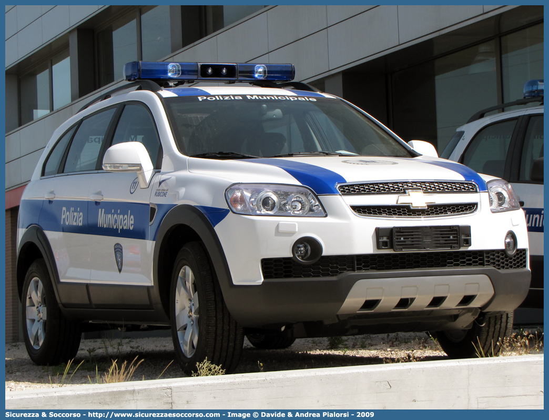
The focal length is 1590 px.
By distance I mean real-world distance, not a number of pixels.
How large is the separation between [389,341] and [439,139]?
9.91m

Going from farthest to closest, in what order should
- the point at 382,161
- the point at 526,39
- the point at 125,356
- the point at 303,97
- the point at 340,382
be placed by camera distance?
1. the point at 526,39
2. the point at 125,356
3. the point at 303,97
4. the point at 382,161
5. the point at 340,382

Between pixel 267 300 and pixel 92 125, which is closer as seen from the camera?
pixel 267 300

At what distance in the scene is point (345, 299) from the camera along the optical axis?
8.38m

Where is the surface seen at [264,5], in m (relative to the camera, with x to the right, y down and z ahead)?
(-0.17, -3.67, 28.47)

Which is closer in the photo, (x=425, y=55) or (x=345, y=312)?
(x=345, y=312)

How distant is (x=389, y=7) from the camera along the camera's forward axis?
23094 mm

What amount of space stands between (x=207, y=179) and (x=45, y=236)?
3.95m

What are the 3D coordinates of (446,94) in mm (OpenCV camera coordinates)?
(2586, -1733, 23844)

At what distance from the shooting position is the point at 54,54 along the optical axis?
145 feet

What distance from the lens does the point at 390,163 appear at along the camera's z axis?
9.48 m

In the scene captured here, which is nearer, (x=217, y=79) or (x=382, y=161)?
(x=382, y=161)

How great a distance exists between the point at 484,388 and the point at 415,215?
1361 mm

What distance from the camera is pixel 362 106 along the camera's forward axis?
84.1ft

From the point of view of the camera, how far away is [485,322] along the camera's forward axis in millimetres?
10273

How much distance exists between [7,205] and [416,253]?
124 feet

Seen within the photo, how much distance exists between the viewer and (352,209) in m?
8.49

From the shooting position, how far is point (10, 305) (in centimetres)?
4634

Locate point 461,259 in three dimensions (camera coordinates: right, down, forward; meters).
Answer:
(1.04, 0.28, 8.85)

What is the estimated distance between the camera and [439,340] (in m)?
11.3

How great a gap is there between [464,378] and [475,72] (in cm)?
1571

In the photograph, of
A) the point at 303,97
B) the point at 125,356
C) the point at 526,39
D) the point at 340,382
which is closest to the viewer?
the point at 340,382

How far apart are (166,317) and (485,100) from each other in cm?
1321
